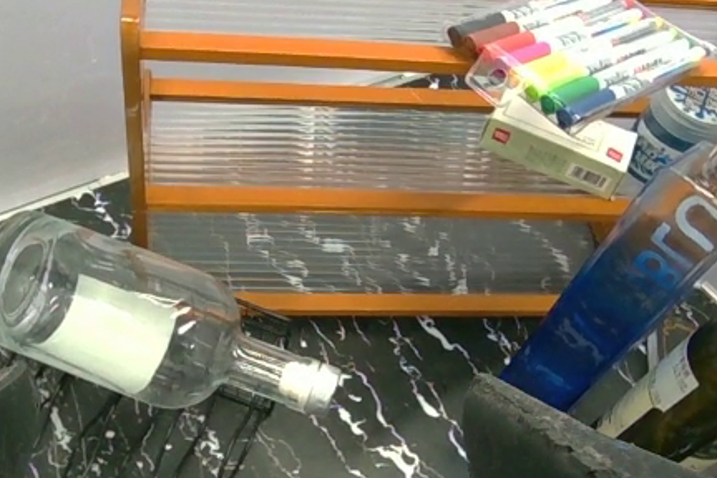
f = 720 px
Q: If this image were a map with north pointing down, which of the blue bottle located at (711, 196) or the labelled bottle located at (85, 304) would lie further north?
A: the labelled bottle
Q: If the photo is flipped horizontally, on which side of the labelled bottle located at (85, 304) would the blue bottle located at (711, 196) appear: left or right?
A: left
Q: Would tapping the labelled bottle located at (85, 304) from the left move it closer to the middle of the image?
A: yes
